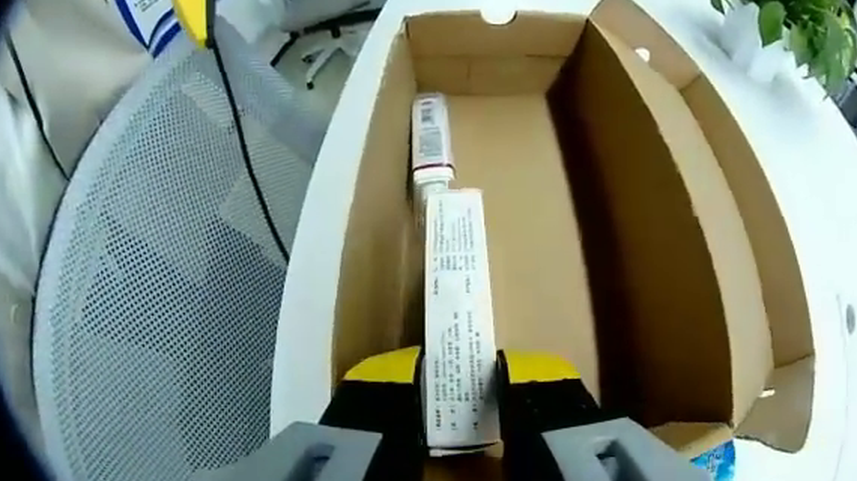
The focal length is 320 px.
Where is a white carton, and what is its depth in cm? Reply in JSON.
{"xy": [462, 415], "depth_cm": 9.6}
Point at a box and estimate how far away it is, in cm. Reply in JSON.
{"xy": [645, 260], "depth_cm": 15.5}
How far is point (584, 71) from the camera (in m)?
0.23
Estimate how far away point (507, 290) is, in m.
0.19
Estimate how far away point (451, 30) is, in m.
0.23
